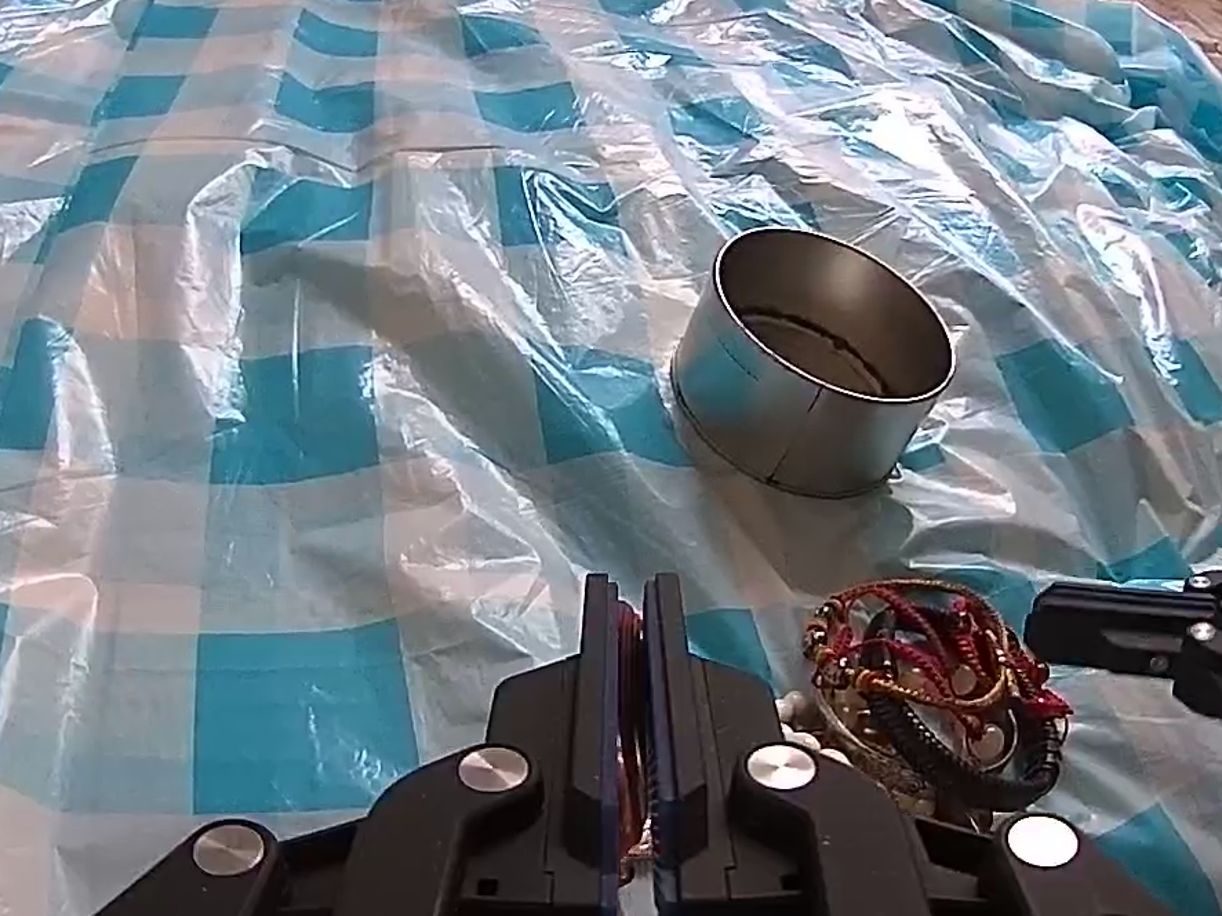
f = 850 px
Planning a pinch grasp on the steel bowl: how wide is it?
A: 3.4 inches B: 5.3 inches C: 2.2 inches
A
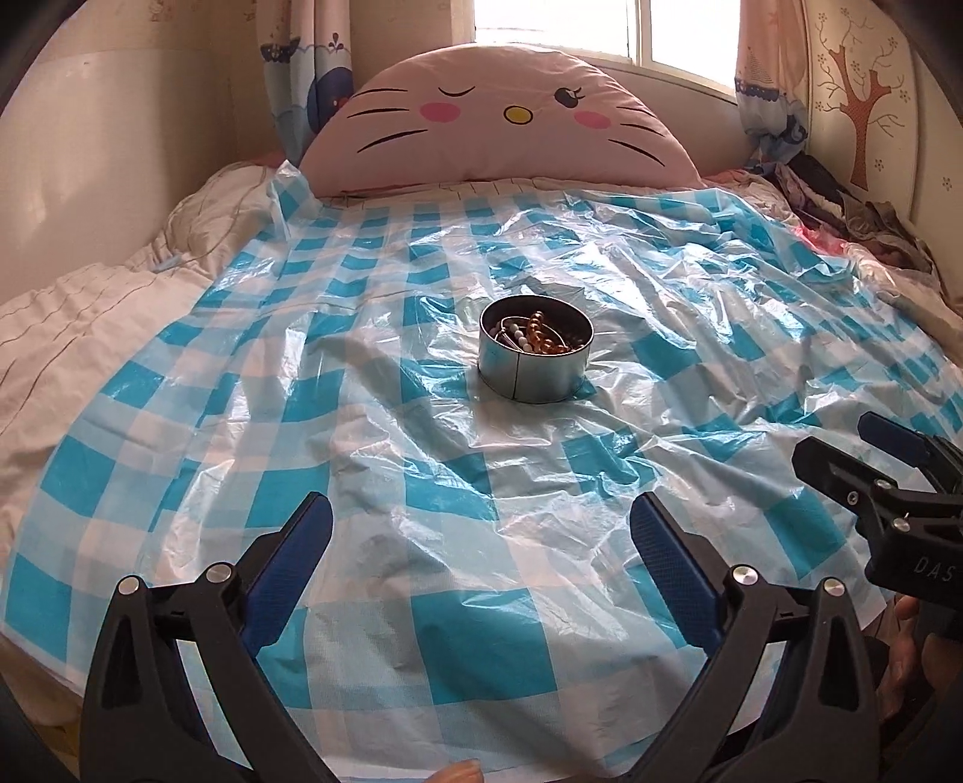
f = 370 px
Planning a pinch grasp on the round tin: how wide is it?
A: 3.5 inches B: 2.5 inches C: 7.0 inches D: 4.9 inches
A
